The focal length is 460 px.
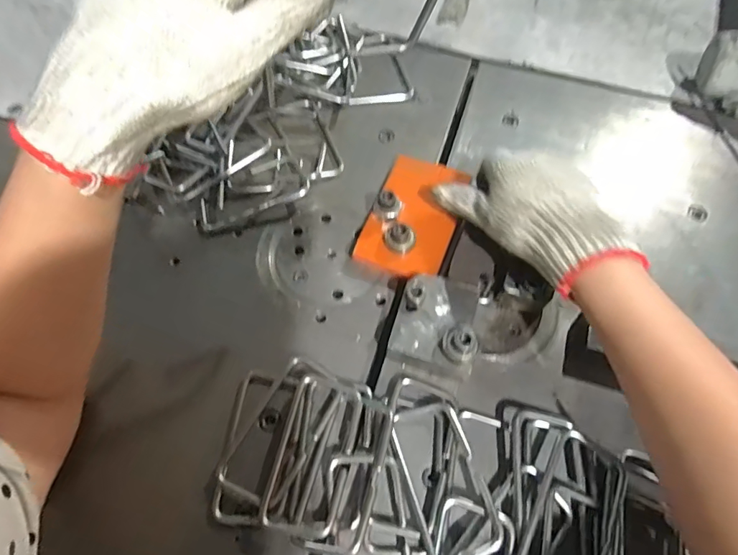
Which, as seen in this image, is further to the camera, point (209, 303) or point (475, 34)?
point (475, 34)

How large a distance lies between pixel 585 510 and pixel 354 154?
36.2 cm

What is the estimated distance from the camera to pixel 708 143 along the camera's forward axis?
484 mm

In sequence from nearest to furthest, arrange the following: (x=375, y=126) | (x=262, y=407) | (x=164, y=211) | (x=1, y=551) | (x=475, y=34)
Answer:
(x=1, y=551)
(x=262, y=407)
(x=164, y=211)
(x=375, y=126)
(x=475, y=34)

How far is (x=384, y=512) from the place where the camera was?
32.1 cm

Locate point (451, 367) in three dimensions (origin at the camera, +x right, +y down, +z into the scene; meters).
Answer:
(0.061, 0.067, 0.342)

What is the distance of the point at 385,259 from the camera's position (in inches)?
16.01

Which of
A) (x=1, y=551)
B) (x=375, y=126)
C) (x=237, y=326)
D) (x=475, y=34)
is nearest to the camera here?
(x=1, y=551)

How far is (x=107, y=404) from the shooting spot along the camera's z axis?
34.7 cm

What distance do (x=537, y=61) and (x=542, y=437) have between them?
43.3cm

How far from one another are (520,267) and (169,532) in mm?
322

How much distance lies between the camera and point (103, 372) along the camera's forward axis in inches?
13.95

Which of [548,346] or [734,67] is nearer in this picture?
[548,346]

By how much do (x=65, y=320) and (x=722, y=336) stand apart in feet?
1.582

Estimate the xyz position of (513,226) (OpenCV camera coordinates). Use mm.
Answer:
(106, -38, 339)

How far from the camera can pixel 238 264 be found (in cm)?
41.2

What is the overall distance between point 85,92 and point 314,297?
0.236 m

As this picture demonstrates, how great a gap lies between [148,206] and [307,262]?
170mm

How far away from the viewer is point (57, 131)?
200mm

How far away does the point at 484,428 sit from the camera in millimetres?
354

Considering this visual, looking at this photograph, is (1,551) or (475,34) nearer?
(1,551)

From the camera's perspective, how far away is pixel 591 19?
0.588 meters

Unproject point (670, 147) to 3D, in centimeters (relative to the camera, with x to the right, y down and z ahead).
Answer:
(31.7, -13.7, 48.4)
